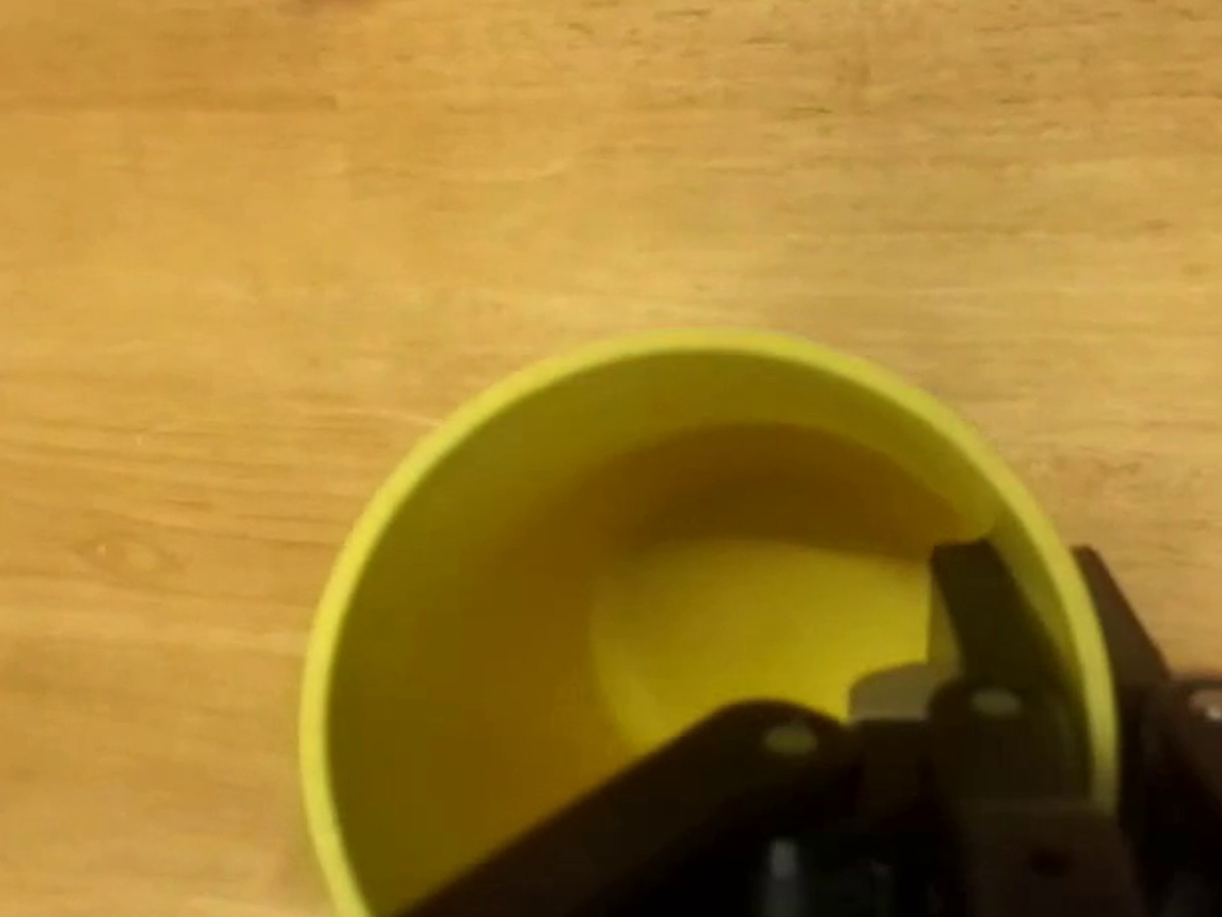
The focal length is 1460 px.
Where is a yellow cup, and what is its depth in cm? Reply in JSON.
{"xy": [465, 685], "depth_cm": 18.2}
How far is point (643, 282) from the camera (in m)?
0.367
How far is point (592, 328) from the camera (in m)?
0.374
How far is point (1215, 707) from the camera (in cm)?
12.7
